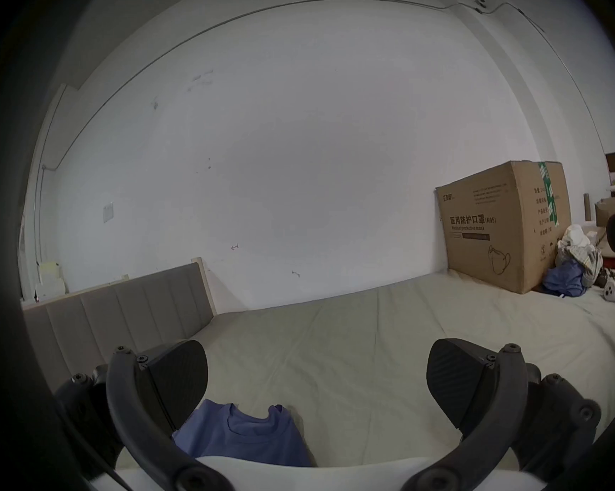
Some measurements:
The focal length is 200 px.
Has the spot at pixel (221, 86) got more than 70 inches of space between it and the camera?
Answer: No
Work out how far the spot at pixel (324, 336) is from the camera's viewpoint. No need to be exact.
Answer: 27 inches
Say whether the spot at pixel (283, 401) is located less than 6 inches from the camera that shot this.
Answer: No
In this picture, how far from the camera is the spot at pixel (248, 321)? No need to be exact.
Answer: 38 inches
Which sits in front relative to the camera, the spot at pixel (438, 285) or the spot at pixel (482, 200)?
Answer: The spot at pixel (482, 200)
I want to know how far the spot at pixel (482, 200) is from the spot at pixel (324, 336). No need to be exact.
Answer: 34 inches
Estimate the distance that separates the spot at pixel (366, 413) and the spot at pixel (438, 285). No need to be exact.
Answer: 30 inches
depth from camera for the spot at pixel (366, 413)
No need to be exact.
Answer: 12 inches
